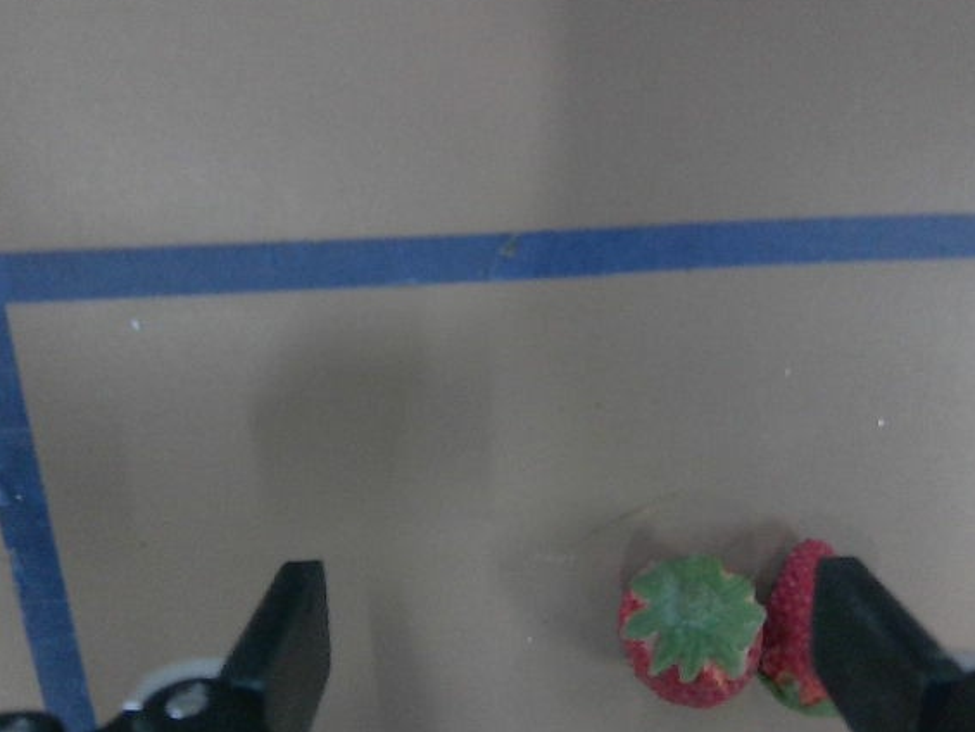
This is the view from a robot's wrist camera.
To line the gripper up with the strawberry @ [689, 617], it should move 1.0 inches right and 0.4 inches down.
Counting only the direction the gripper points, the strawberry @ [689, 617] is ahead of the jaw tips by 0.3 inches.
